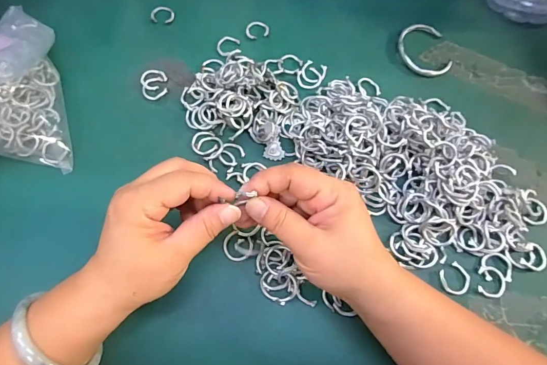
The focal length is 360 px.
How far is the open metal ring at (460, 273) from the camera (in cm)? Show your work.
Opposite edges: (454, 260), (454, 295)
Physical size ≈ 3.0 cm
Apparent size = 295 − 260 = 35 px
Depth = focal length × physical size / apparent size = 360 × 3.0 / 35 = 30.9 cm
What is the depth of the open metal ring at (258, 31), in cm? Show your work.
Opposite edges: (244, 30), (270, 30)
Physical size ≈ 2.8 cm
Apparent size = 270 − 244 = 26 px
Depth = focal length × physical size / apparent size = 360 × 2.8 / 26 = 38.8 cm
